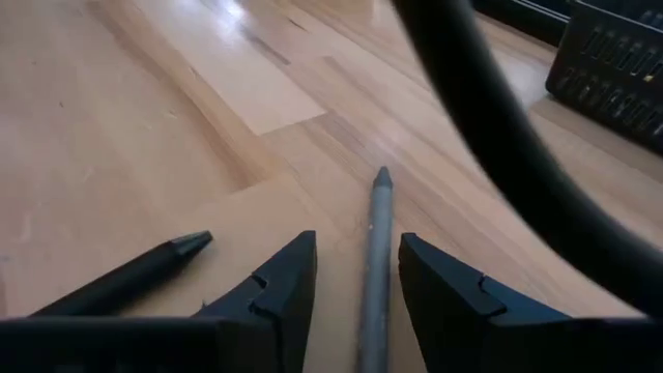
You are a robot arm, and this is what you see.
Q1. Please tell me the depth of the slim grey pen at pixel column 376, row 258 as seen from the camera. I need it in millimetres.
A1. approximately 116 mm

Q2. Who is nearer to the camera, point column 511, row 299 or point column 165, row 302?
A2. point column 511, row 299

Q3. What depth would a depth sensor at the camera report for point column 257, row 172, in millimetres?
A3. approximately 142 mm

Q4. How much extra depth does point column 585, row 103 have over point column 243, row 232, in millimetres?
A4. approximately 79 mm

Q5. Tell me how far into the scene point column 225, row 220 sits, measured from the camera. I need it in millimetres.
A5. approximately 122 mm

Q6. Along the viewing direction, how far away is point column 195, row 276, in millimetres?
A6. approximately 106 mm

